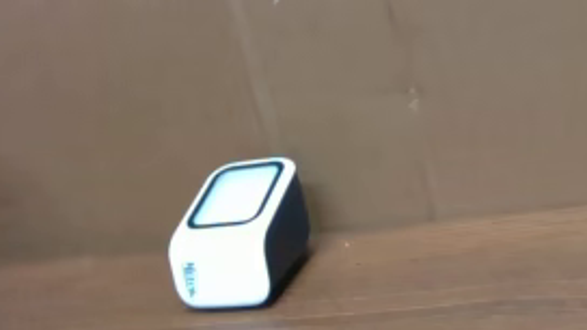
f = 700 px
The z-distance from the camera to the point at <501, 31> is 56.9 cm.
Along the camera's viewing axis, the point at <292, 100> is 66.4 cm out.
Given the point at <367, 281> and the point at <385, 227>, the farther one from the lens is the point at <385, 227>.
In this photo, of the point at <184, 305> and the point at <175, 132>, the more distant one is the point at <175, 132>.
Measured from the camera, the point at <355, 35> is 62.0 cm away.
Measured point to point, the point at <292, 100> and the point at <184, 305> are 20.8 cm apart.
